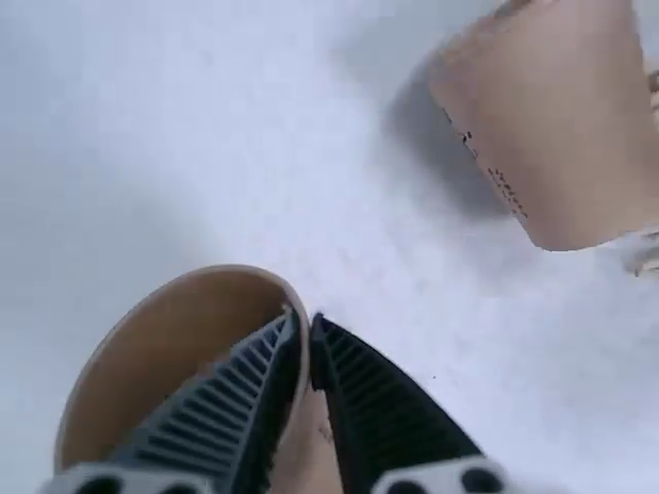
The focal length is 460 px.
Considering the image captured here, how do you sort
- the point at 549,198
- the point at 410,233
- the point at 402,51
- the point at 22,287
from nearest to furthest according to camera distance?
the point at 549,198 → the point at 402,51 → the point at 410,233 → the point at 22,287

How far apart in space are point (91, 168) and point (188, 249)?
6.0 cm

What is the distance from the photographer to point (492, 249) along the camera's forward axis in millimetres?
218

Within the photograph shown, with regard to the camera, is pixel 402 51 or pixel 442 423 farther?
pixel 402 51

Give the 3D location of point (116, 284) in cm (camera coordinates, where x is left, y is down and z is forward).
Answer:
(11.2, 1.9, 24.5)

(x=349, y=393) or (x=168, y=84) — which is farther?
(x=168, y=84)

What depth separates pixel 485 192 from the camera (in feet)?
0.689

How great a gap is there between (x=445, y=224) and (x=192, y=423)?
0.156 m

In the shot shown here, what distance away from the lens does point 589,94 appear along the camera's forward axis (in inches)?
5.25

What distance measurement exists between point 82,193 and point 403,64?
0.164 m

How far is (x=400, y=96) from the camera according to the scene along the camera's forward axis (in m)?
0.200

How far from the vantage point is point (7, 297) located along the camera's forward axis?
255 mm

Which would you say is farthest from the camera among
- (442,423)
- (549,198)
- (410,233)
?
(410,233)

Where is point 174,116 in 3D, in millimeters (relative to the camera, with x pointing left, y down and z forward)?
(71, -60, 213)

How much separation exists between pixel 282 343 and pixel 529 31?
0.107 metres

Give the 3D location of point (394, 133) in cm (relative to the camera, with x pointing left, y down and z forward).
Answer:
(-2.8, -5.1, 20.6)

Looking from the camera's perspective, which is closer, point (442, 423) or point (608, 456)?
point (442, 423)

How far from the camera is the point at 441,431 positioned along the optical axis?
8.9cm

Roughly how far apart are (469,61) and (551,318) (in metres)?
0.140

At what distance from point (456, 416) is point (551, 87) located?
175 mm

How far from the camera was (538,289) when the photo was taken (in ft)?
0.726

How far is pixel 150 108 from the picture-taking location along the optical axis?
212 millimetres

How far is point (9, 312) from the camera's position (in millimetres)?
258
